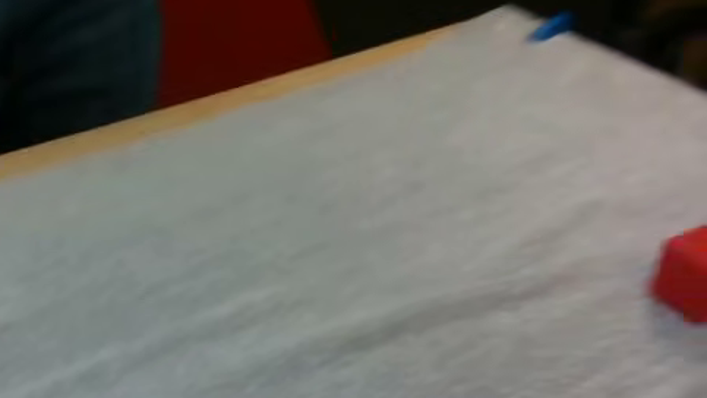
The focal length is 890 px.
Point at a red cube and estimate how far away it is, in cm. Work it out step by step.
Pixel: (679, 284)
Opposite edges: (679, 236), (679, 312)
Size in the image = 312 − 236 = 76 px
Actual size ≈ 4.5 cm
Depth = focal length × actual size ÷ size in the image = 890 × 4.5 ÷ 76 = 52.7 cm
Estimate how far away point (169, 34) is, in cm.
107.0
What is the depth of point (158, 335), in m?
0.54
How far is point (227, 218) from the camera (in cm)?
64.1
